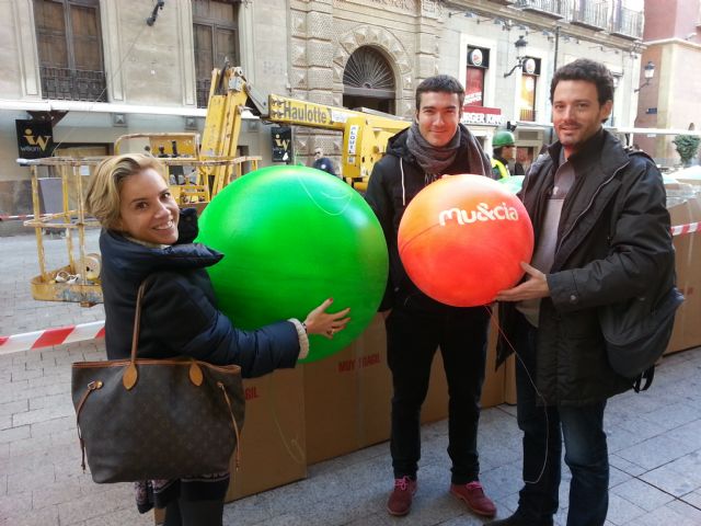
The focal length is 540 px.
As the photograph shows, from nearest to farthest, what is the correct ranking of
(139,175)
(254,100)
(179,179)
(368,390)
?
(139,175) < (368,390) < (254,100) < (179,179)

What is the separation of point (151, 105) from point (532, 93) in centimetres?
1458

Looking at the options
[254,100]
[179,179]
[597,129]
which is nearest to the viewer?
[597,129]

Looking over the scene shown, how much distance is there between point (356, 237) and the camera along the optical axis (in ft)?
6.16

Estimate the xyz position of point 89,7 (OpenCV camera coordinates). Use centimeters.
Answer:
(-569, -557, 1175)

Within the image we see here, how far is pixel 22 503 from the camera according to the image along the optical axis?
266cm

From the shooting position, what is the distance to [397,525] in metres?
2.50

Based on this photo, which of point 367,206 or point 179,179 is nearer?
point 367,206

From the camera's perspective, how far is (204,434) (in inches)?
61.3

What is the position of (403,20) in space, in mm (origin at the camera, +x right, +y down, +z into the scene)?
(1611, -7356, 16344)

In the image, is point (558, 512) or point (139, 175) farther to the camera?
point (558, 512)

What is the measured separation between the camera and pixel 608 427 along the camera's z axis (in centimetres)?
336

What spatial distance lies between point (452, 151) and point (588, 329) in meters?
0.94

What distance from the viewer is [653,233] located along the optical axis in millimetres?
1760

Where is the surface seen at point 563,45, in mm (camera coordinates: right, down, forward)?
(8367, -8539, 21172)

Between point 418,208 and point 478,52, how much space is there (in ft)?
60.7

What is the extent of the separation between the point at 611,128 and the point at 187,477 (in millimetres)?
24983

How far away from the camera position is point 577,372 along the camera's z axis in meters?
1.92

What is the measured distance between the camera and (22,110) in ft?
35.7

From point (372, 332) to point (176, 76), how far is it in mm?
11600

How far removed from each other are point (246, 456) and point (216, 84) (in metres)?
5.48

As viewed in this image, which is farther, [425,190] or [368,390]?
[368,390]

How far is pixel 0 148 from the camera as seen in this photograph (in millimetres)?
11016
